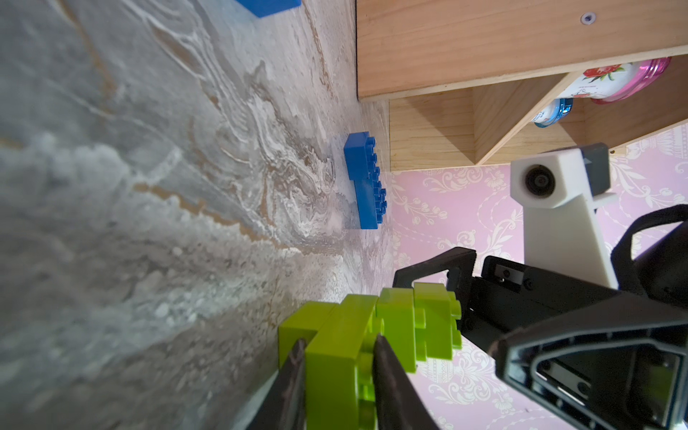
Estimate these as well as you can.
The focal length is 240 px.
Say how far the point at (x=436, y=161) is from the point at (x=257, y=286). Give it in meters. 0.600 meters.
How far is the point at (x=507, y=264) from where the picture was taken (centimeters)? 19.2 centimeters.
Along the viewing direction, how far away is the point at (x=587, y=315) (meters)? 0.107 meters.
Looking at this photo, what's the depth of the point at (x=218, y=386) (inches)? 2.9 inches.
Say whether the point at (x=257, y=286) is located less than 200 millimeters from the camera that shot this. Yes.
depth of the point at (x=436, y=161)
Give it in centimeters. 60.9 centimeters.
